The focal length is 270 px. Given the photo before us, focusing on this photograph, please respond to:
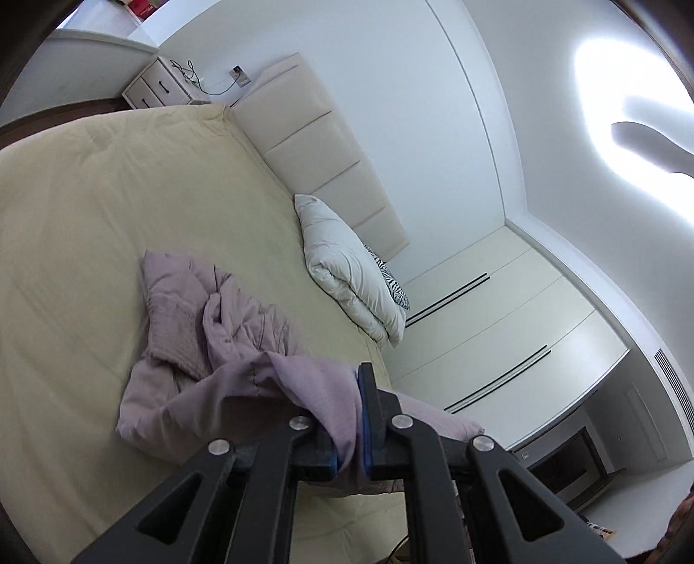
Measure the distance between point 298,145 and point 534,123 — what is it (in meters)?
2.018

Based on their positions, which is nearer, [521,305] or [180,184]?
[180,184]

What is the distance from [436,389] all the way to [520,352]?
29.83 inches

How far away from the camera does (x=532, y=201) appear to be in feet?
7.297

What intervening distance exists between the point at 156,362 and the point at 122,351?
0.157 feet

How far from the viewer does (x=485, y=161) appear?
2052mm

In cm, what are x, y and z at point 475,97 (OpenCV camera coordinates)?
(110.1, -173.7, 160.9)

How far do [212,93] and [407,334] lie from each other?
257.7cm

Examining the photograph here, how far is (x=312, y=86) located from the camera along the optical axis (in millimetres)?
1336

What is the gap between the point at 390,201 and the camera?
203.8 centimetres

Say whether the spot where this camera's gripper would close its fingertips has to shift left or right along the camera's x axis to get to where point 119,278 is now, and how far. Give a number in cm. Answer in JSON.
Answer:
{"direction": "left", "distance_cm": 29.9}

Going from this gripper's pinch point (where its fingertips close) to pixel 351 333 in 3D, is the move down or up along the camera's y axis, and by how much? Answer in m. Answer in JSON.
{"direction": "down", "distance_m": 0.129}

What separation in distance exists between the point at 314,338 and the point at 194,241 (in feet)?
1.613

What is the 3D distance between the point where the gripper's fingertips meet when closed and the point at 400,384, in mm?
2198

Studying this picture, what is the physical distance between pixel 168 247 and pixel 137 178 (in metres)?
0.168

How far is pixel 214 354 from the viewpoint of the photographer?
0.964 feet

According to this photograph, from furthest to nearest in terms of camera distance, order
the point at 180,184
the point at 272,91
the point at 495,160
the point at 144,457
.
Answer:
the point at 495,160
the point at 272,91
the point at 180,184
the point at 144,457

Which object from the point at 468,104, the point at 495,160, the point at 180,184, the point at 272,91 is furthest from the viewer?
the point at 495,160

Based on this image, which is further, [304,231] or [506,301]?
[506,301]

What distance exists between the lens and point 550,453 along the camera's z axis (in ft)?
7.063

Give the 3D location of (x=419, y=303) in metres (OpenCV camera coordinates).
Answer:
(0.713, 0.029, 2.594)

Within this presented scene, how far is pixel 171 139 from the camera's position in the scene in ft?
1.754

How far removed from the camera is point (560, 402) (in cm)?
137.8

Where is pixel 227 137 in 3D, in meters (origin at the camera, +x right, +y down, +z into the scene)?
(-0.595, -0.803, 1.050)

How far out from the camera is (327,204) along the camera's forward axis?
1.860m

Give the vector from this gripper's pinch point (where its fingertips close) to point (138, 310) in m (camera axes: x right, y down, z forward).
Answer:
(-0.268, -0.021, 0.136)

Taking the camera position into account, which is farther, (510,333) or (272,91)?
(510,333)
